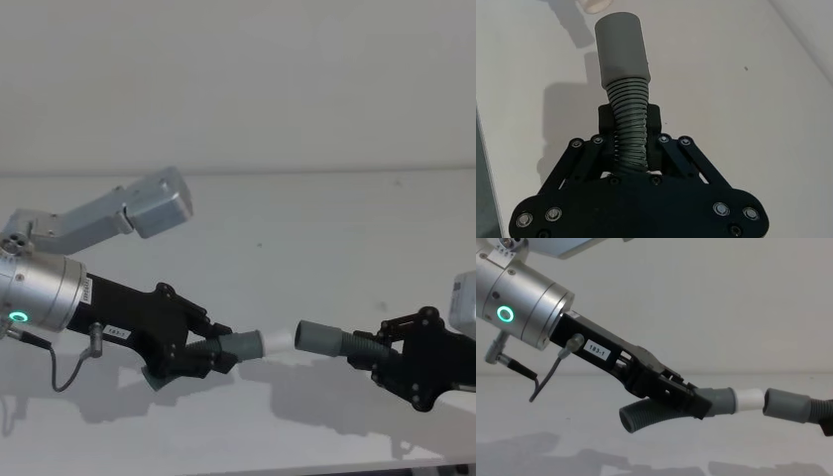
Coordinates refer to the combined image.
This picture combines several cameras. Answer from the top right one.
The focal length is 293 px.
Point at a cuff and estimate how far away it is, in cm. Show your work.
Location: (621, 44)
Edge pixels: (598, 53), (644, 45)
Apparent size = √((644 - 598)² + (53 - 45)²) = 47 px
Physical size ≈ 2.7 cm
Depth = focal length × physical size / apparent size = 293 × 2.7 / 47 = 16.8 cm
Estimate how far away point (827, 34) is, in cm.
43.5
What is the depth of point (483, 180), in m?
1.070
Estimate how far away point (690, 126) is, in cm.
29.8
